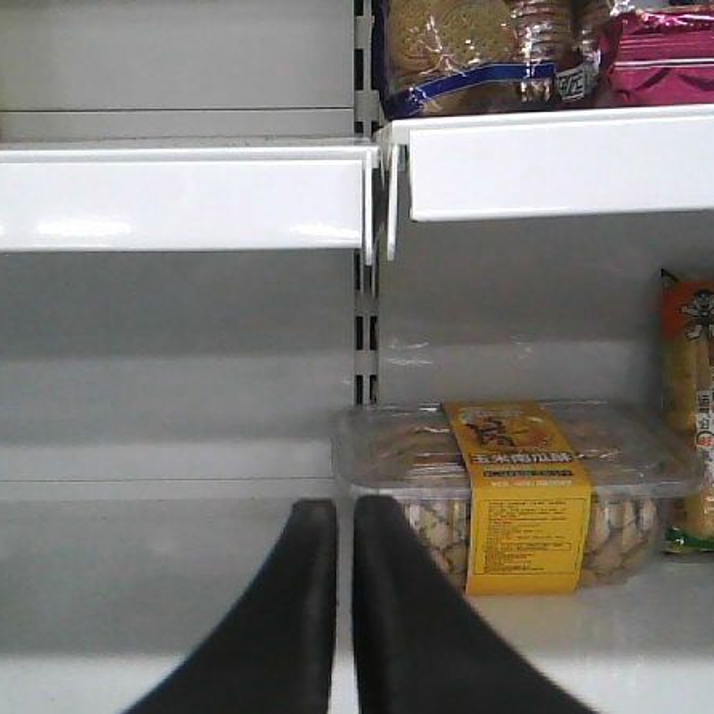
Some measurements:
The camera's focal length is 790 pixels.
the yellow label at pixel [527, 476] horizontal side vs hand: right
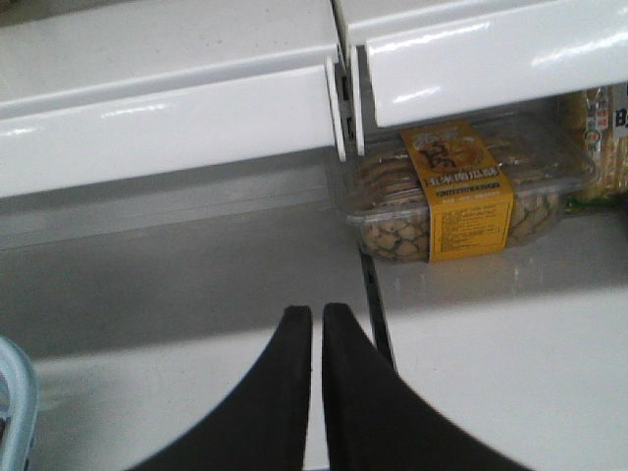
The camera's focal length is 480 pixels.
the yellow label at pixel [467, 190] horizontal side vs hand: right
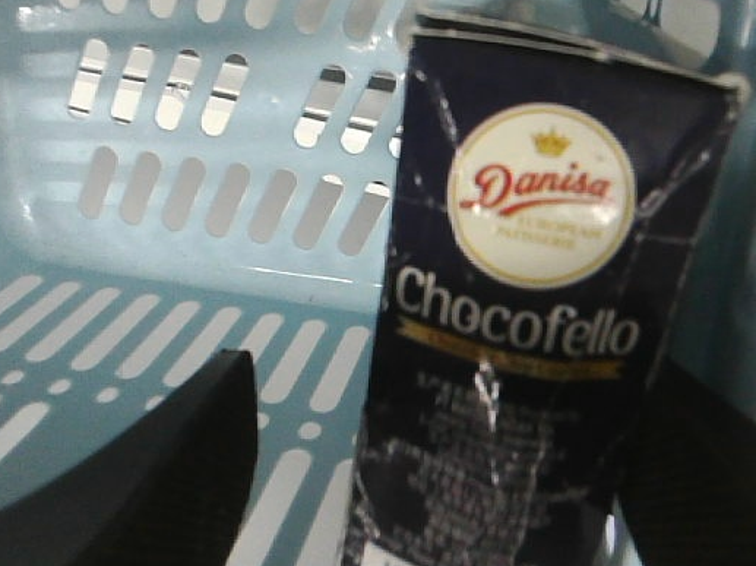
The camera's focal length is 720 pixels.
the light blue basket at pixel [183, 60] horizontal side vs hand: left
